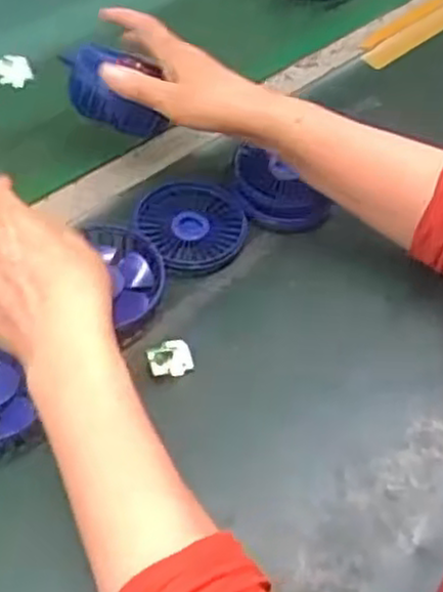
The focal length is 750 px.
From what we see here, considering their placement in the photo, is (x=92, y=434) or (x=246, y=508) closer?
(x=92, y=434)

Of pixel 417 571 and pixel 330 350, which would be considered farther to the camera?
pixel 330 350

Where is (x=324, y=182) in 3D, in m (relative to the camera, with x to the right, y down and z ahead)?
(0.076, -0.083, 0.541)

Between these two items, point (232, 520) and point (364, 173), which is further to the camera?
point (364, 173)

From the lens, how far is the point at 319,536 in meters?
0.47

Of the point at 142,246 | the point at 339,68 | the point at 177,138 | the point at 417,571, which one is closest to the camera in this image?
the point at 417,571

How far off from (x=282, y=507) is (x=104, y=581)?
0.14 metres

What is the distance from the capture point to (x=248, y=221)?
23.38 inches

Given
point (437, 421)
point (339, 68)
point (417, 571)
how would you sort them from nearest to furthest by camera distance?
point (417, 571)
point (437, 421)
point (339, 68)

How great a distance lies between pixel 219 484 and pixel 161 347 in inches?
3.91

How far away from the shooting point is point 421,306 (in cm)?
55.4

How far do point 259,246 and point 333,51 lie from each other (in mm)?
261

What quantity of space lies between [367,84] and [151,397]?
1.270 ft

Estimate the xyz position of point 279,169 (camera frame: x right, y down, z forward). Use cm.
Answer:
(4.8, -10.3, 60.1)

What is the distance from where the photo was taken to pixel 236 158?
61.5 centimetres

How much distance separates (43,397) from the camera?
41.6 cm

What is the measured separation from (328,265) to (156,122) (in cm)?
17.6

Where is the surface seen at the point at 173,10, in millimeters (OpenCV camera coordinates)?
(-52, -307, 784)

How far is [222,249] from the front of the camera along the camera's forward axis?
0.58 meters

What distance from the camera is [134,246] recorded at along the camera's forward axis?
1.827 ft

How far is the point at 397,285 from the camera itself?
56.7 cm

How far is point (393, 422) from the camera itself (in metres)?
0.50

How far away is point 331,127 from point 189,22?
0.34 m
